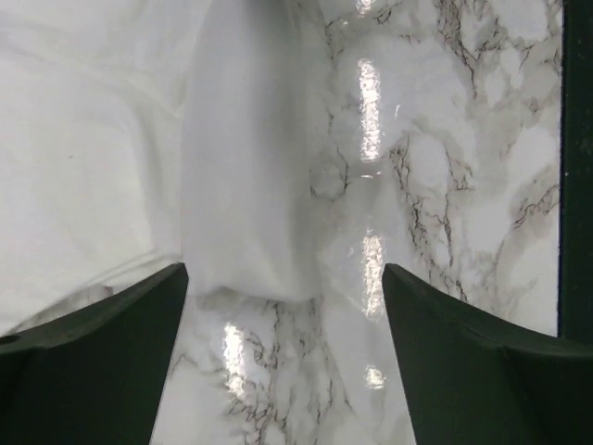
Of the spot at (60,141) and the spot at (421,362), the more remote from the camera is the spot at (60,141).
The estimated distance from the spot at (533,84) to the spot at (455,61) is 5.6 centimetres.
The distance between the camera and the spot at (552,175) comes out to 24.3 centimetres.
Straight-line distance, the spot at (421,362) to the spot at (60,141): 23.0 centimetres.
